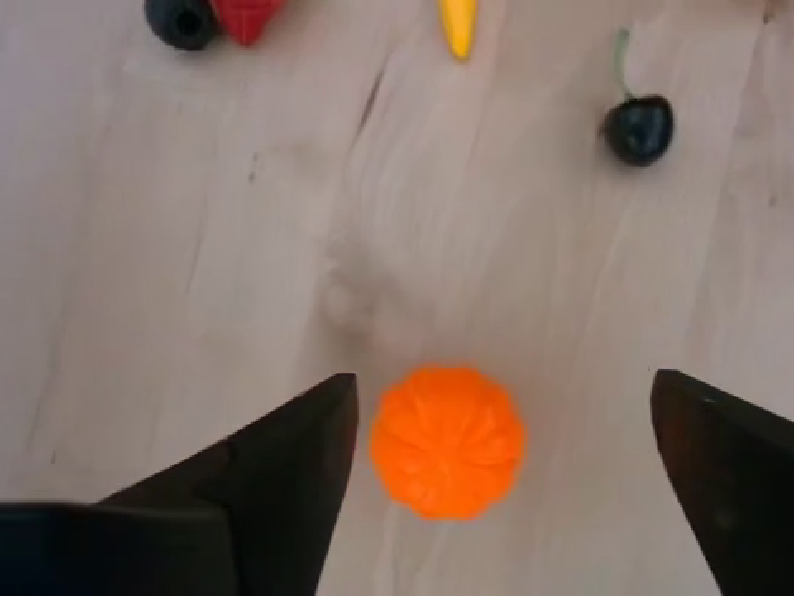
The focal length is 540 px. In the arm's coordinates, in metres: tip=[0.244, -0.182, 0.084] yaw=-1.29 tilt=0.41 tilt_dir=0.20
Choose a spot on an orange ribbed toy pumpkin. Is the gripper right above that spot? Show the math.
Orange ribbed toy pumpkin: pixel (447, 431)
Spot straight below the gripper: (466, 371)
Gap right in the picture ≈ -0.007 m
Gap up in the picture ≈ -0.019 m
Picture right, in the arm's axes = (cos(yaw), sin(yaw)) = (cos(-1.29), sin(-1.29)) = (0.277, -0.961)
Picture up, in the arm's axes = (-sin(yaw), cos(yaw)) = (0.961, 0.277)
Move = gap right × picture right + gap up × picture up = -0.007 × (0.277, -0.961) + (-0.019) × (0.961, 0.277) = (-0.020, 0.001) m
Goal = tip + move = (0.244, -0.182) + (-0.020, 0.001) = (0.224, -0.181) m
Length of the move = √((-0.020)² + 0.001²) = 0.02002 m
Lined up (within 0.02 m)? 0.02002 ≥ 0.02, so no
